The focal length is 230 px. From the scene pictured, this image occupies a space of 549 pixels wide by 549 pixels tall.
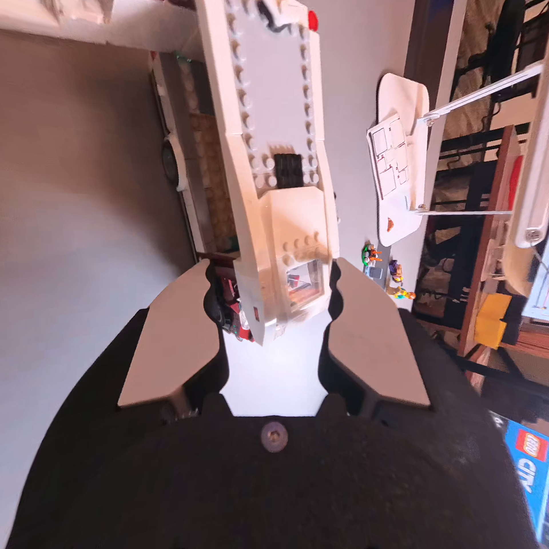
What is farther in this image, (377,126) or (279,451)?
(377,126)

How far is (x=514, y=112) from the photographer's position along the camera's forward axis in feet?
9.310

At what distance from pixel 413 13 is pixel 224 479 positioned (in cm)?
51.9

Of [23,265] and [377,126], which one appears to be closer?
[23,265]

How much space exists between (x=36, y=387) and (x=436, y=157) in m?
0.628

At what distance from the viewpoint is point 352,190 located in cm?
28.9

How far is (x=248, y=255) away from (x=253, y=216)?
0.061ft

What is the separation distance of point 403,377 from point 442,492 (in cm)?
2.6

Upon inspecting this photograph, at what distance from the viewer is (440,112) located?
338mm

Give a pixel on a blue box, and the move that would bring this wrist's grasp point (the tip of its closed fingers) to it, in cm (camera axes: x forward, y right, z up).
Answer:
[528, 463], offset (19.1, 37.0, -28.3)

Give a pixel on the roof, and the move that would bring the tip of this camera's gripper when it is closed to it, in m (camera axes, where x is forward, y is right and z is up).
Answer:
[285,231], offset (-0.028, 0.006, 0.013)

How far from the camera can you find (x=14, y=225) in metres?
0.112

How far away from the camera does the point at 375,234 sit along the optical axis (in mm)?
345

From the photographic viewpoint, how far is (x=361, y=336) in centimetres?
7.8

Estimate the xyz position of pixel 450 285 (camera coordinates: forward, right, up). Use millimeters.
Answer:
(1385, 1059, -66)

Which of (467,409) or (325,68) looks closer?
(467,409)

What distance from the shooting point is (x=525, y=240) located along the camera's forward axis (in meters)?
0.237

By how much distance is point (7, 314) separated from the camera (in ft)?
0.378

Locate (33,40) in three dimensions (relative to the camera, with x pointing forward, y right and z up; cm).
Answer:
(10.7, -11.2, 10.9)
